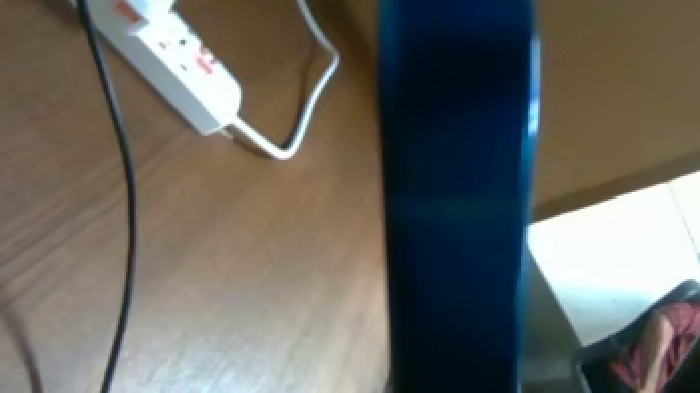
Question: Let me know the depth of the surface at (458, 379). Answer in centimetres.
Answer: 6.1cm.

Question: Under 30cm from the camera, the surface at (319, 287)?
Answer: No.

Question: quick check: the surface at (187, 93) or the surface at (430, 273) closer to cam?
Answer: The surface at (430, 273).

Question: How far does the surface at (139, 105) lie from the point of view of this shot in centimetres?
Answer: 53.1cm.

